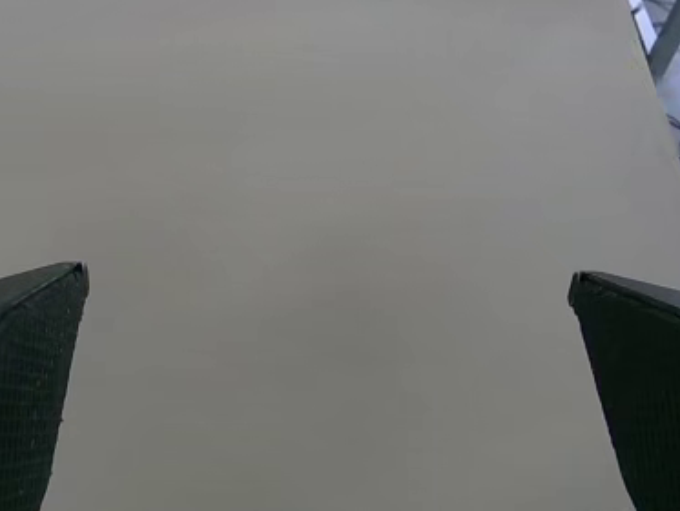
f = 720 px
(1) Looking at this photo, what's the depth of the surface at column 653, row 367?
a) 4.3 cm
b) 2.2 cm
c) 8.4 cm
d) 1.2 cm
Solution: c
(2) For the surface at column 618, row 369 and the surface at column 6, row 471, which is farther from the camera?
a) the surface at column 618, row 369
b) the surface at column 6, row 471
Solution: a
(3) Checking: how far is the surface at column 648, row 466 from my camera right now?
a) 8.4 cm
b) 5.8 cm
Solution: a
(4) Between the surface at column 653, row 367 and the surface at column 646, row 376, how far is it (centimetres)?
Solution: 0.2 cm
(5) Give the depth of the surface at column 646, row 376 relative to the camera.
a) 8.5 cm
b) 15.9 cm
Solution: a
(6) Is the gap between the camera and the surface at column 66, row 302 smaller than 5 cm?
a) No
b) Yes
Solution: a
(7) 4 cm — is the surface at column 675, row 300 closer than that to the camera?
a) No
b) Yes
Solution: a
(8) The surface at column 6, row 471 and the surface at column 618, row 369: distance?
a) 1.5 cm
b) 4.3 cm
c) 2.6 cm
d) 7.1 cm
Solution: d
